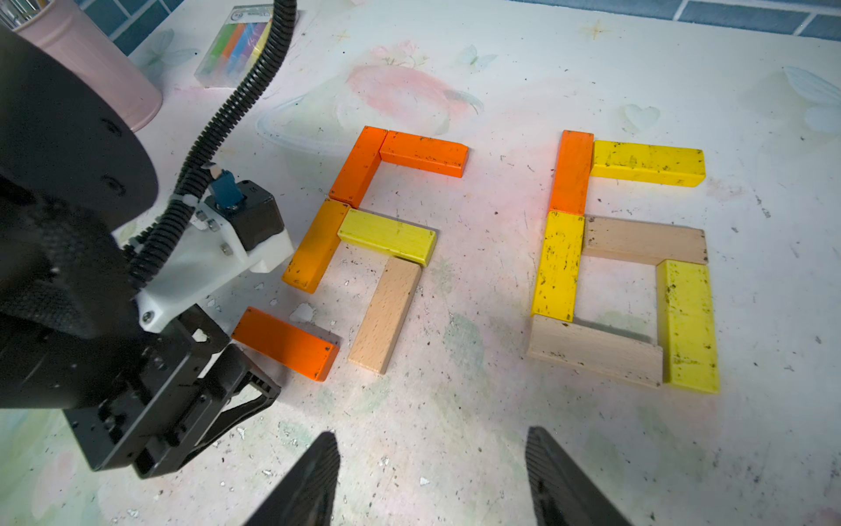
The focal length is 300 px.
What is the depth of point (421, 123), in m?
0.340
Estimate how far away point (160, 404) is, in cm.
14.5
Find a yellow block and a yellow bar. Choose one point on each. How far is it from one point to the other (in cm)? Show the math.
Yellow block: at (684, 293), depth: about 22.3 cm
Yellow bar: at (553, 303), depth: about 23.2 cm
Offset across the image: about 9.6 cm
Depth offset = 23.2 - 22.3 = 0.9 cm
Total distance = sqrt(offset across the image^2 + depth offset^2) = sqrt(9.6^2 + 0.9^2) = 9.6 cm
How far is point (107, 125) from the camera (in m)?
0.089
